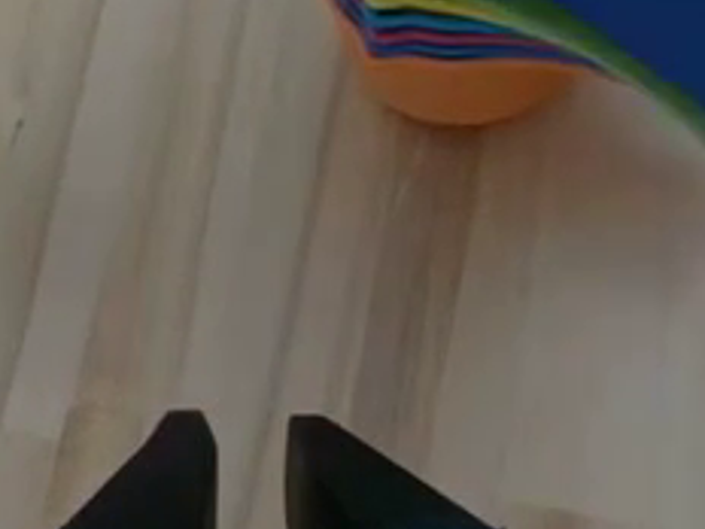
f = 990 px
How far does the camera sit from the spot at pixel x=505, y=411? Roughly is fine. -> Maybe 0.30 metres.
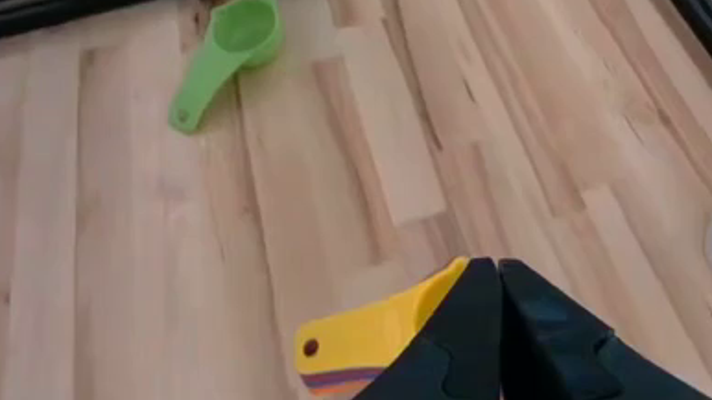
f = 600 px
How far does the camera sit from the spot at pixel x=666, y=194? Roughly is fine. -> Maybe 0.41 metres.
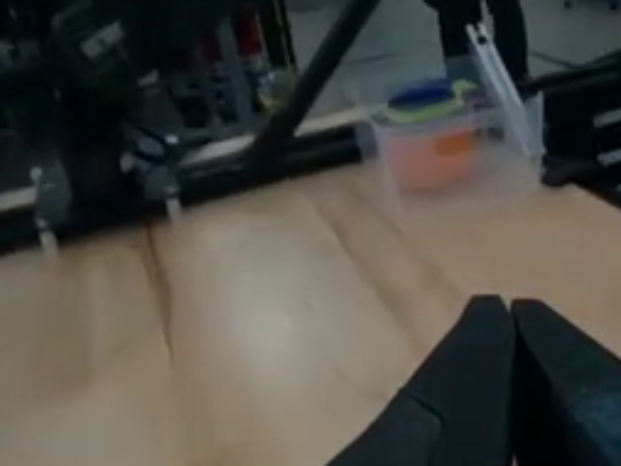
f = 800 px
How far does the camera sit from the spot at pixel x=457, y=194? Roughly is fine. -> Maybe 0.63 metres.
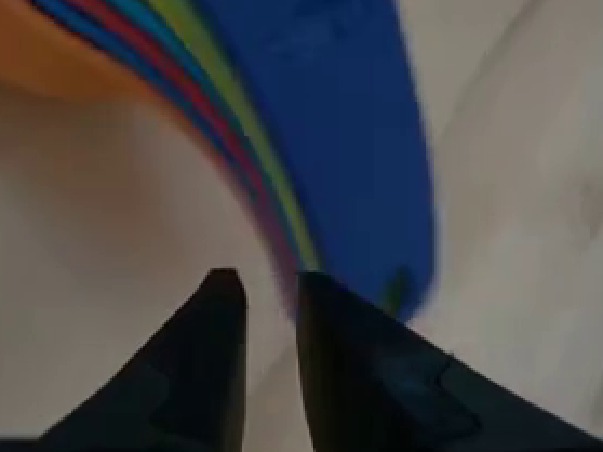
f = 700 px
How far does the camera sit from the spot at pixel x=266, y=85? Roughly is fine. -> Maybe 0.11 metres.
